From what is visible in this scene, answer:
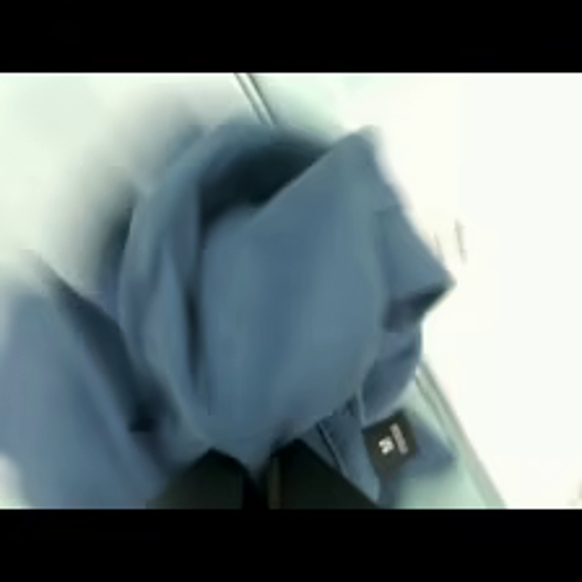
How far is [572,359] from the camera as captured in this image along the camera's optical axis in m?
0.350

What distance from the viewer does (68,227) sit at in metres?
0.367

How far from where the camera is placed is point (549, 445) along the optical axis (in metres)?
0.349

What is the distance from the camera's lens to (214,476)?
149 millimetres

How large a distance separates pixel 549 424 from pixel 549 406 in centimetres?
1.1

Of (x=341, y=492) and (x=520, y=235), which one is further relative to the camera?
(x=520, y=235)

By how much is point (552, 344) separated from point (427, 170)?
0.127 m

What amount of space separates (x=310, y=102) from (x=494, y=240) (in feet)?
0.461

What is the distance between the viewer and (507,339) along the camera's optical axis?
35.4cm

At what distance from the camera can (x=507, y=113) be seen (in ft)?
1.182

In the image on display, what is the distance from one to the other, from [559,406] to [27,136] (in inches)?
14.08

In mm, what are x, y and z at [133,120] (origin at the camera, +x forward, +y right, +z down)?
(365, -73, -124)

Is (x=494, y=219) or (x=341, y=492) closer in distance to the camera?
(x=341, y=492)

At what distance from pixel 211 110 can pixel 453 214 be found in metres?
0.160

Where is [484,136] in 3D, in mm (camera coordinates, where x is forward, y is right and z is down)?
(361, 140, -113)

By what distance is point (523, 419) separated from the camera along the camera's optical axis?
1.151 feet

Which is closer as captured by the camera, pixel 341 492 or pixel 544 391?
pixel 341 492

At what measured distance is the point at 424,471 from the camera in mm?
354

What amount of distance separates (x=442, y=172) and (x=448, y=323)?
3.61 inches

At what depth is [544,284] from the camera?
1.159 ft

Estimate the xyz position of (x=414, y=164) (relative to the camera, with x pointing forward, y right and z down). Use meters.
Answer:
(0.363, 0.098, -0.096)
